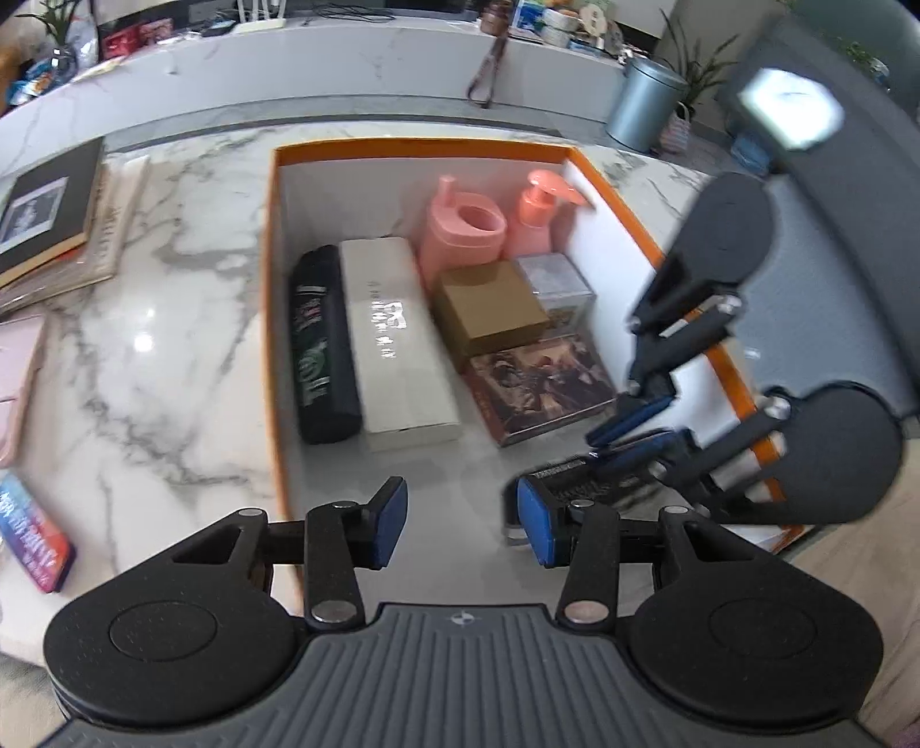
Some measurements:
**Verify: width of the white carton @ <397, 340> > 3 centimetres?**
Yes

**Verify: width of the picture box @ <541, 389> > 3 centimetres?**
Yes

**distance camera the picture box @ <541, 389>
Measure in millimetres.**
266 millimetres

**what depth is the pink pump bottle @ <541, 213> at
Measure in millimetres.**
280 millimetres

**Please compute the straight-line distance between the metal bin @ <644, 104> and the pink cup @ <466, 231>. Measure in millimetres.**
1664 millimetres

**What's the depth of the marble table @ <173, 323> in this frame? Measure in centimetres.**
26.8 centimetres

